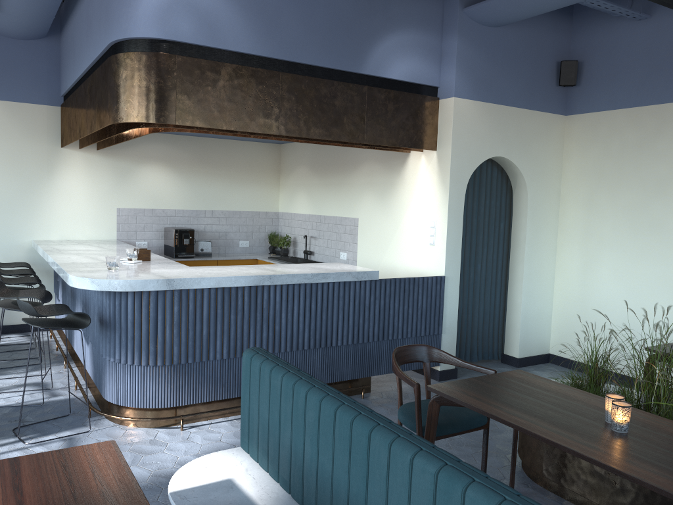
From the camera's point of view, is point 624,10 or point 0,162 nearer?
point 624,10

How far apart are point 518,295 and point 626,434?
3.79 meters

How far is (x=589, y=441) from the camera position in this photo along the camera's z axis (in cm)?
236

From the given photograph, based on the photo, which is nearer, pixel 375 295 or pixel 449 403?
pixel 449 403

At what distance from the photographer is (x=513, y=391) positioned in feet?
9.72

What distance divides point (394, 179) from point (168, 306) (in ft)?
9.64

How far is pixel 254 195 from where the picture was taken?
27.2 feet

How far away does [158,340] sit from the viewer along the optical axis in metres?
4.16

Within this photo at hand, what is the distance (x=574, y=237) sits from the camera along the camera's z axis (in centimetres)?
614

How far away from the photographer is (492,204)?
20.3 ft

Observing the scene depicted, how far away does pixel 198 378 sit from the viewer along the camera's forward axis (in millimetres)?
4327

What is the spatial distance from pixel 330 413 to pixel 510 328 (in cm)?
453

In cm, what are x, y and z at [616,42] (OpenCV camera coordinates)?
(274, -206, 571)

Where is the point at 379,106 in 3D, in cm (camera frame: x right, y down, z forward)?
(38, -130, 519)

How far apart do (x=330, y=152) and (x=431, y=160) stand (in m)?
1.93

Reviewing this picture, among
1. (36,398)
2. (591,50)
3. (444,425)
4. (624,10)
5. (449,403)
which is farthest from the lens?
(591,50)

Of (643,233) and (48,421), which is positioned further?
(643,233)

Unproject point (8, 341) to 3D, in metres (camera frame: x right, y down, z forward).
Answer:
(-3.65, 0.99, 6.48)

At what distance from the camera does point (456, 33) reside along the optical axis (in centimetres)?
534

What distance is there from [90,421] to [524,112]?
4834 millimetres

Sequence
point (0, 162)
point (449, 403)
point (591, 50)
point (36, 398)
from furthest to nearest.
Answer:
point (0, 162) → point (591, 50) → point (36, 398) → point (449, 403)

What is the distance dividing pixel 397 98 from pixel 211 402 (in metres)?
3.08

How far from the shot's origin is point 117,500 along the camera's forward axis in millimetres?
1771
